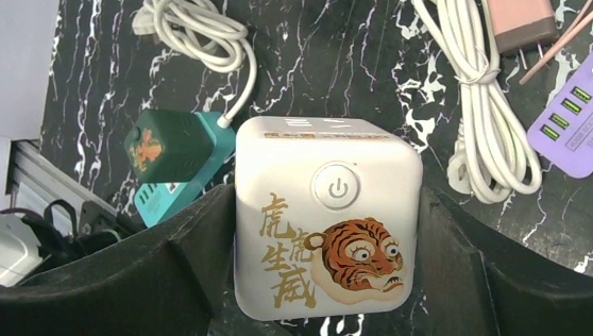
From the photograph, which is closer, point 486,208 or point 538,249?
point 538,249

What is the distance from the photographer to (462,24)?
319mm

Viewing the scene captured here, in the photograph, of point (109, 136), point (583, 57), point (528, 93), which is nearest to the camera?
point (583, 57)

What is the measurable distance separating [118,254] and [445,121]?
0.317 m

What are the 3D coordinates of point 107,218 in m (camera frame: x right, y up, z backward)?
(-0.253, -0.067, -0.664)

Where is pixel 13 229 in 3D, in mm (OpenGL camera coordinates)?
(-277, -59, -491)

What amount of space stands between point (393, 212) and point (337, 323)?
0.339 m

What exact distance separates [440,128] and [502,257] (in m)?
0.301

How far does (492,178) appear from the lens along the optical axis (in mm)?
324

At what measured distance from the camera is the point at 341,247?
13.9 centimetres

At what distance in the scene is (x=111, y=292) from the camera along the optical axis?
0.250 ft

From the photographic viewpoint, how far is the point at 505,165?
0.310 metres

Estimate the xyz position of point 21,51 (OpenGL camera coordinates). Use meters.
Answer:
(-0.430, 0.185, -0.768)

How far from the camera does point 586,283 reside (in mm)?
66

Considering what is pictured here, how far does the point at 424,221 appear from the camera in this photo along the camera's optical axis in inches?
5.20

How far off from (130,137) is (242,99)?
11.6 cm

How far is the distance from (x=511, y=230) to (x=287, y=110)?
0.239 metres

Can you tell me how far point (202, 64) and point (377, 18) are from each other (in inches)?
8.96

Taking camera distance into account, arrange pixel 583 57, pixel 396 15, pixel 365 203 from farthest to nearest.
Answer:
pixel 396 15 > pixel 583 57 > pixel 365 203

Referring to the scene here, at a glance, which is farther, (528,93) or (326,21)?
(326,21)

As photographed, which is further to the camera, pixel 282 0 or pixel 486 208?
pixel 282 0

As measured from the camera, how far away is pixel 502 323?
0.069 meters

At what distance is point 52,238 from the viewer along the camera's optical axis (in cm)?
54.2
